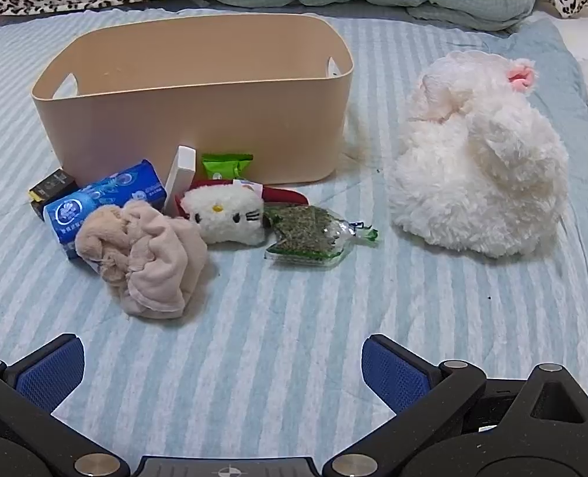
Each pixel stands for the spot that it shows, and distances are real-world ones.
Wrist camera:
The estimated distance from the spot at column 184, row 66 to the spot at column 204, row 52 is 1.2 inches.
Of the pair the spot at column 204, row 52 and the spot at column 115, row 256, the one farther out is the spot at column 204, row 52.
The estimated depth of the spot at column 433, row 350 from the camera is 12.0 inches.
The spot at column 511, row 98 and the spot at column 115, row 256 are 12.5 inches apart.
The spot at column 511, row 98 sits 11.8 inches from the camera.
